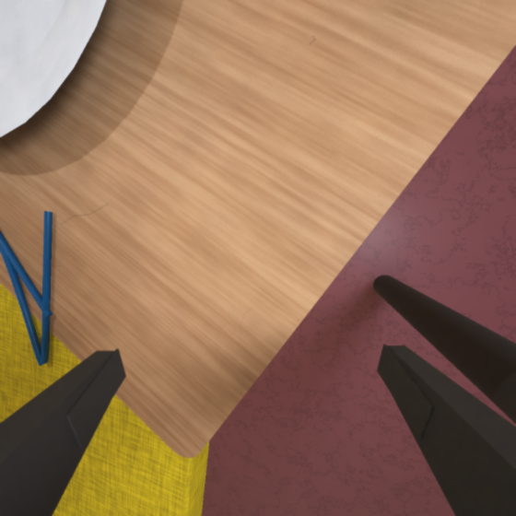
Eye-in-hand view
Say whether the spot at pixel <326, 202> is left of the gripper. No
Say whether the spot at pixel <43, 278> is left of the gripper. Yes
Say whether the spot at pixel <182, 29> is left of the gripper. Yes
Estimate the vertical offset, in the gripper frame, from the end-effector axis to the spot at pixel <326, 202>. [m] Up 0.057 m
